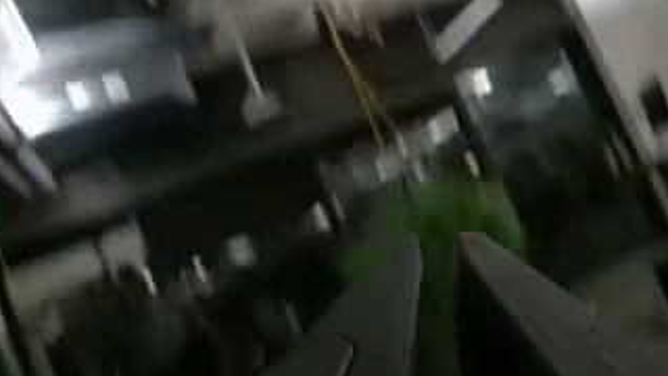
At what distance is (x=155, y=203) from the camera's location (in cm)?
446.6

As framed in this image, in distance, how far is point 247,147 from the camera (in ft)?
15.162

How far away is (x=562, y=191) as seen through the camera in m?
4.856

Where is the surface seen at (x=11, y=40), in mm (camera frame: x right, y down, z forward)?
(-1406, -649, 3031)

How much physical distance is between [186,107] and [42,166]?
0.978m

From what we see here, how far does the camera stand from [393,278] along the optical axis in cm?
8.7

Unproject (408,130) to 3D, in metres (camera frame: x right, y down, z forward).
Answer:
(0.539, -0.415, 4.810)

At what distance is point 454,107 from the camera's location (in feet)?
16.009

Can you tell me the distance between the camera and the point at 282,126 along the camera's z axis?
4.687m

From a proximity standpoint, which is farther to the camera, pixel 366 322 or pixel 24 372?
pixel 24 372

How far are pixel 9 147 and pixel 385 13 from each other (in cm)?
267.8

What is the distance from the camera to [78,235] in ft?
14.217

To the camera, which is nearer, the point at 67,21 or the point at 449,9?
the point at 67,21

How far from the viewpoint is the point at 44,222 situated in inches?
169.46

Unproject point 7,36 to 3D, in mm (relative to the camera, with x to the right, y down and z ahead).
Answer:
(-1421, -666, 3023)

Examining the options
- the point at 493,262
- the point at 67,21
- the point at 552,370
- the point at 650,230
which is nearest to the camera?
the point at 552,370

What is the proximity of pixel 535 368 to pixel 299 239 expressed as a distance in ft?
14.940

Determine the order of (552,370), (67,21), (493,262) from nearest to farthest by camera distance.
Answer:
(552,370) < (493,262) < (67,21)

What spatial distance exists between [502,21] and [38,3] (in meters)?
3.359

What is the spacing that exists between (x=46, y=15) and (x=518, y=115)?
10.822 ft

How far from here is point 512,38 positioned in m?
4.960

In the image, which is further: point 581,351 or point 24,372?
point 24,372

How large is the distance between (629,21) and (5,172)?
13.352 feet
